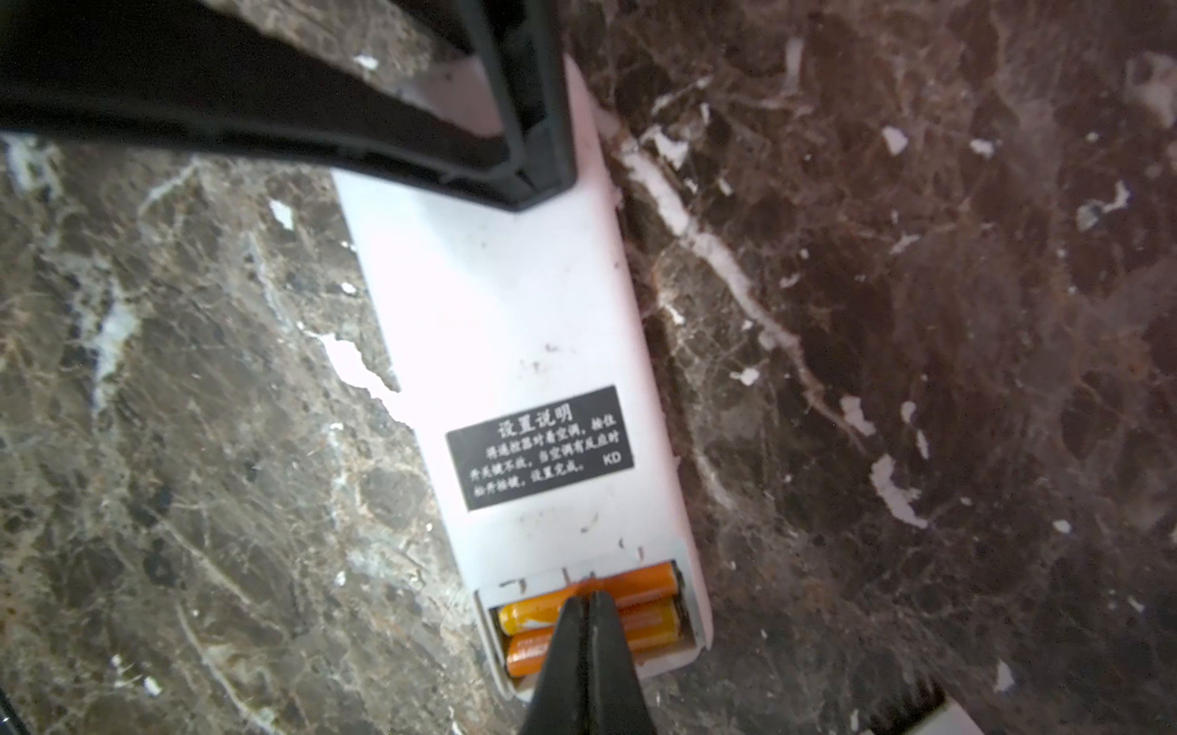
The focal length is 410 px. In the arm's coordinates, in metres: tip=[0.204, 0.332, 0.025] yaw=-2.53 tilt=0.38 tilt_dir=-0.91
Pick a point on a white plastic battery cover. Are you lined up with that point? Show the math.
White plastic battery cover: pixel (504, 304)
Spot straight below the gripper: (580, 579)
Error right in the picture ≈ -0.015 m
Error up in the picture ≈ 0.066 m
Picture right, in the arm's axes = (cos(yaw), sin(yaw)) = (cos(-2.53), sin(-2.53)) = (-0.819, -0.574)
Picture up, in the arm's axes = (-sin(yaw), cos(yaw)) = (0.574, -0.819)
Move = error right · picture right + error up · picture up = -0.015 · (-0.819, -0.574) + 0.066 · (0.574, -0.819) = (0.050, -0.045) m
Target = tip + move = (0.204, 0.332) + (0.050, -0.045) = (0.254, 0.287) m
Distance to move = √(0.050² + (-0.045)²) = 0.067 m
Lined up (within 0.02 m)? 0.067 ≥ 0.02, so no
